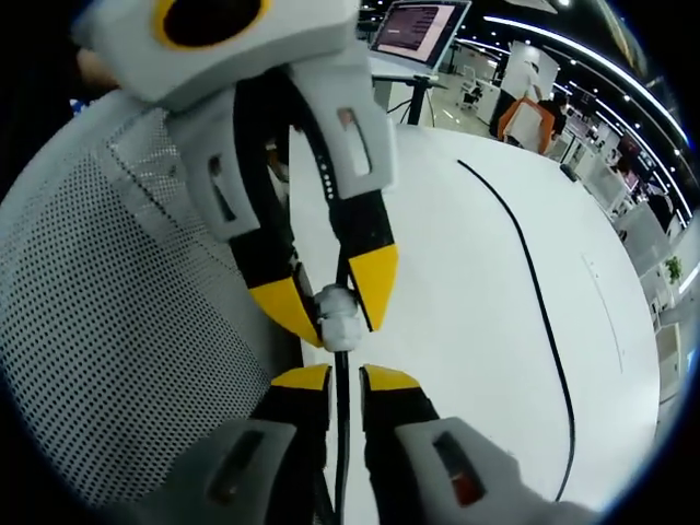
Q: What's the depth to pixel (384, 121) in m? A rough figure will do.
A: 0.07 m
Q: How much distance lies between pixel (384, 121) and pixel (304, 85), point to point in m? A rough figure will do.
A: 0.03 m
Q: At what distance from the camera does pixel (491, 428) appear in m? A rough figure will do.
A: 0.16 m
Q: pixel (304, 85) further from lens than pixel (511, 318)
Write 1 for yes and 0 for no.
A: 0
Q: How far is pixel (346, 151) from me, looking through this camera in m? A rough figure will do.
A: 0.08 m
